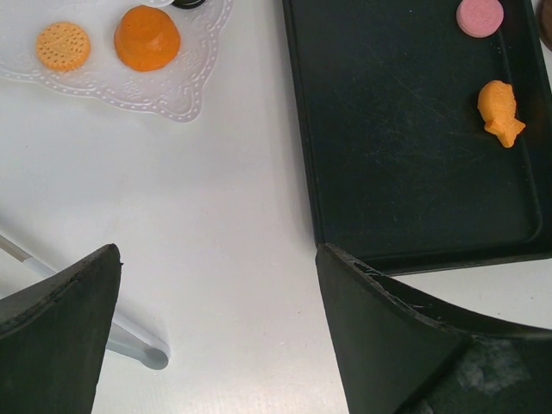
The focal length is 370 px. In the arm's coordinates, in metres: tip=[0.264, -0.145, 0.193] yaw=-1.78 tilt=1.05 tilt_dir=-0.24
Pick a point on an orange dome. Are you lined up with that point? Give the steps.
Orange dome: at (148, 38)
Spot straight below the gripper: (210, 262)
Error right in the image ~ -0.056 m
Error up in the image ~ 0.199 m
Image right, in the arm's axes = (cos(yaw), sin(yaw)) = (cos(-1.78), sin(-1.78)) = (-0.208, -0.978)
Image up, in the arm's axes = (-sin(yaw), cos(yaw)) = (0.978, -0.208)
Move = error right * image right + error up * image up = -0.056 * (-0.208, -0.978) + 0.199 * (0.978, -0.208) = (0.206, 0.013) m
New position = tip + move = (0.264, -0.145) + (0.206, 0.013) = (0.470, -0.132) m
Length of the move = sqrt(0.206**2 + 0.013**2) = 0.206 m
Lined up (within 0.02 m)? 0.206 >= 0.02, so no
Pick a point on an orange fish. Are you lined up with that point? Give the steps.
Orange fish: at (499, 111)
Spot straight below the gripper: (210, 262)
Error right in the image ~ 0.272 m
Error up in the image ~ 0.140 m
Image right, in the arm's axes = (cos(yaw), sin(yaw)) = (cos(-1.78), sin(-1.78)) = (-0.208, -0.978)
Image up, in the arm's axes = (-sin(yaw), cos(yaw)) = (0.978, -0.208)
Move = error right * image right + error up * image up = 0.272 * (-0.208, -0.978) + 0.140 * (0.978, -0.208) = (0.080, -0.295) m
New position = tip + move = (0.264, -0.145) + (0.080, -0.295) = (0.344, -0.440) m
Length of the move = sqrt(0.080**2 + (-0.295)**2) = 0.306 m
Lined up (within 0.02 m)? 0.306 >= 0.02, so no
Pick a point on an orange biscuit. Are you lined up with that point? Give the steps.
Orange biscuit: at (62, 46)
Spot straight below the gripper: (210, 262)
Error right in the image ~ -0.137 m
Error up in the image ~ 0.197 m
Image right, in the arm's axes = (cos(yaw), sin(yaw)) = (cos(-1.78), sin(-1.78)) = (-0.208, -0.978)
Image up, in the arm's axes = (-sin(yaw), cos(yaw)) = (0.978, -0.208)
Move = error right * image right + error up * image up = -0.137 * (-0.208, -0.978) + 0.197 * (0.978, -0.208) = (0.221, 0.093) m
New position = tip + move = (0.264, -0.145) + (0.221, 0.093) = (0.485, -0.052) m
Length of the move = sqrt(0.221**2 + 0.093**2) = 0.240 m
Lined up (within 0.02 m)? 0.240 >= 0.02, so no
